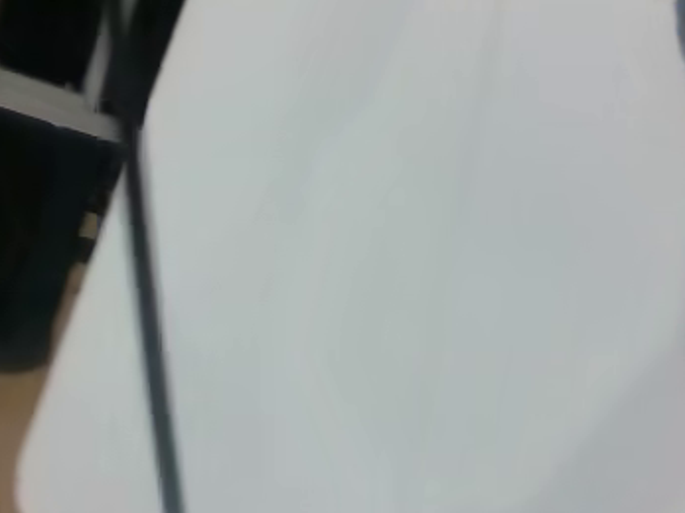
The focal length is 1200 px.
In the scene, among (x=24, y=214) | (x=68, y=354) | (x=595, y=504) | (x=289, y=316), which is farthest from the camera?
(x=24, y=214)

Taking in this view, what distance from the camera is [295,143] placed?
0.564 m

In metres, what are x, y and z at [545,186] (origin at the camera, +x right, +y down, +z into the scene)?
(0.071, -0.024, 0.431)

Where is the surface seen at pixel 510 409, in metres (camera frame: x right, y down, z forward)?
(0.058, 0.053, 0.418)

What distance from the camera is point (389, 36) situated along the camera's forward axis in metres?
0.525

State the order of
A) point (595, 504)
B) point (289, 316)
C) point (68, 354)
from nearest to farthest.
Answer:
point (595, 504), point (289, 316), point (68, 354)

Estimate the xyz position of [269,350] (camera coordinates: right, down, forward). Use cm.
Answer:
(-3.3, 4.3, 54.5)

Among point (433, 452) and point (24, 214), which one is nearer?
point (433, 452)

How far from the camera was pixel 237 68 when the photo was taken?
0.619 metres

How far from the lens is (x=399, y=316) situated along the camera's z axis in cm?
47.6

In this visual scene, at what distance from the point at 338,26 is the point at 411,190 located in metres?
0.108

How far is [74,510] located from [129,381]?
0.294 ft

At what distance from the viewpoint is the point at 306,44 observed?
22.61 inches

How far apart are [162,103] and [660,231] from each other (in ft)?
1.194

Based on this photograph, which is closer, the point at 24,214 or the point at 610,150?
the point at 610,150

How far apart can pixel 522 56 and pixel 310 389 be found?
16.3cm

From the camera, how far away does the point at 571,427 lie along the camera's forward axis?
39.5cm

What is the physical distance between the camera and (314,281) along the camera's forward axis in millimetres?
528

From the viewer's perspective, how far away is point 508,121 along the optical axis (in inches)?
17.89

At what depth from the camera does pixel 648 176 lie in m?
0.395

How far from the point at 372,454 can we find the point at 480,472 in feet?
0.199

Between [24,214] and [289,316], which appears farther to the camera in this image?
[24,214]

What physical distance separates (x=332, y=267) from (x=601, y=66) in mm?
150
